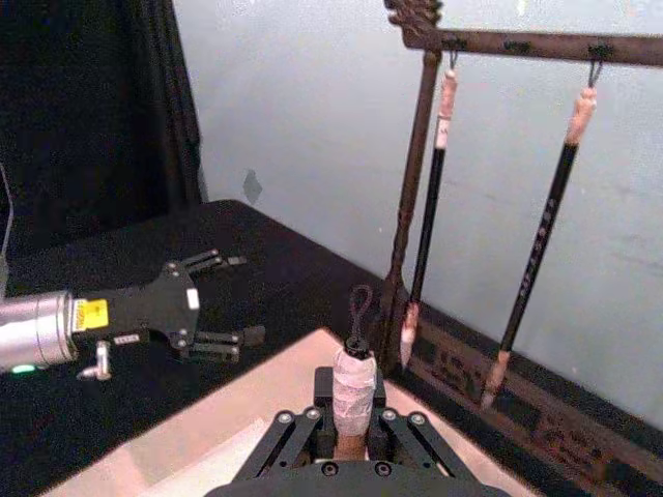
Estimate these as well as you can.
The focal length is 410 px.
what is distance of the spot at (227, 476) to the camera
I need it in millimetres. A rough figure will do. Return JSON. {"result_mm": 344}
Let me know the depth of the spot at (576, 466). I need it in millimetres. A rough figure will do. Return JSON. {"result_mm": 297}
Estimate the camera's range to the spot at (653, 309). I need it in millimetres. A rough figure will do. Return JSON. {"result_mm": 372}
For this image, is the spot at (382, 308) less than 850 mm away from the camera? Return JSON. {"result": true}
